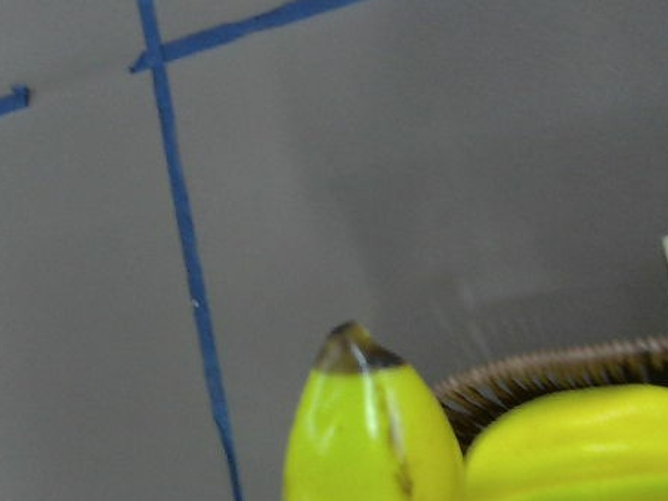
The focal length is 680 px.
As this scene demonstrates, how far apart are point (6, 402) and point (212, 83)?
239 mm

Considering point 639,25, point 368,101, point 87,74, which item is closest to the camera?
point 639,25

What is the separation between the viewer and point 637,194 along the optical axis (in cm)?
29.3

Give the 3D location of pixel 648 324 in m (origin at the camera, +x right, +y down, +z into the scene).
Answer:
(0.134, 0.032, 0.295)

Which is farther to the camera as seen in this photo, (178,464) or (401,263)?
(178,464)

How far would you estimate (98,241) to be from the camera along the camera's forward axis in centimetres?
38.9

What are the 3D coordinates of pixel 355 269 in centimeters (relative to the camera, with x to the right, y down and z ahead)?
(1.1, 1.0, 33.9)

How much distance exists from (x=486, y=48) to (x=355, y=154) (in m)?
0.08

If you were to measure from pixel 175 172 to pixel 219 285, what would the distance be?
0.07m

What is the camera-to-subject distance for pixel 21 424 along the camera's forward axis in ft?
1.38

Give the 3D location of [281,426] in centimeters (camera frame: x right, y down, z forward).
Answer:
(-2.8, 9.3, 36.0)

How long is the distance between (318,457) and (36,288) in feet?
1.07

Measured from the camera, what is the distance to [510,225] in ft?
1.02

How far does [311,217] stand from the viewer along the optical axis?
0.34 metres

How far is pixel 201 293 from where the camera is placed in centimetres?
37.0

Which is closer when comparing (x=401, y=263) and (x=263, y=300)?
(x=401, y=263)

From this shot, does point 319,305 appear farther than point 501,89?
Yes

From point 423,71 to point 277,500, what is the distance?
0.23 metres

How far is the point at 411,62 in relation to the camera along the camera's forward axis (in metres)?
0.32

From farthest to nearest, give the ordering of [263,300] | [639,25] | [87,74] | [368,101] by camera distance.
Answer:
[87,74] → [263,300] → [368,101] → [639,25]

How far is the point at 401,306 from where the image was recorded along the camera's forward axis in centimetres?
33.2

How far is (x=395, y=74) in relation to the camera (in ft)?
1.06

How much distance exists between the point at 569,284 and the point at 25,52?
1.063 feet
